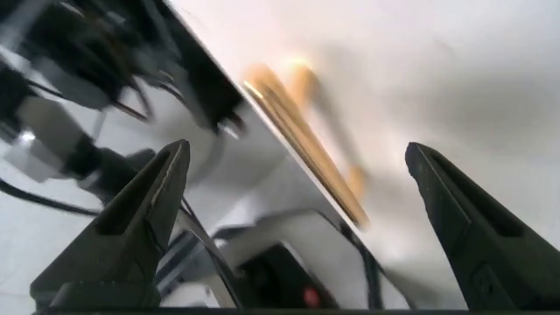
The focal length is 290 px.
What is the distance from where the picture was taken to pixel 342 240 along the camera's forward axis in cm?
56.9

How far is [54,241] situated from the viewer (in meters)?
0.632

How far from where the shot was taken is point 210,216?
3.295ft

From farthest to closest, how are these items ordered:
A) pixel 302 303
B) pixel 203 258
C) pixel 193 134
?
pixel 193 134 > pixel 302 303 > pixel 203 258

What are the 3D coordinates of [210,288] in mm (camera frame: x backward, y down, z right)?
(-397, 185, -95)

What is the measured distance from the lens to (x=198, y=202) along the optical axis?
937 millimetres

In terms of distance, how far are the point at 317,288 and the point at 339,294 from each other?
43 millimetres

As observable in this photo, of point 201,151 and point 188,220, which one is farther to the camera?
point 201,151

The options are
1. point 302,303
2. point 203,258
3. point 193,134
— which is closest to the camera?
point 203,258

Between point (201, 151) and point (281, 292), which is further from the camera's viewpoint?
point (201, 151)

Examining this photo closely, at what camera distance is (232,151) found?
0.881 meters

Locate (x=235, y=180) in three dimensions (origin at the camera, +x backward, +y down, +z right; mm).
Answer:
(-961, 82, -144)

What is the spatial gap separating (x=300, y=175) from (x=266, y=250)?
1.290ft

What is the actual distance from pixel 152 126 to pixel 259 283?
455 mm

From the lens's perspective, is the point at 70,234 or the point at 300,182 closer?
the point at 70,234

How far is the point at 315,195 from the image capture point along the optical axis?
0.898 m

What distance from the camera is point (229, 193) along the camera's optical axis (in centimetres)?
98.4

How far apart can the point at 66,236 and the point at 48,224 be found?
1.94 inches

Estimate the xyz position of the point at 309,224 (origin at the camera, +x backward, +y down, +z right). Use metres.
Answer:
(-0.591, 0.141, 0.063)

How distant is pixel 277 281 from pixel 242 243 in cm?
11.2

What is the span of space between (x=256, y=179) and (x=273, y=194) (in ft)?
0.258

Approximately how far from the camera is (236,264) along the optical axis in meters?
0.616

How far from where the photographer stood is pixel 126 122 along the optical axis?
0.677m
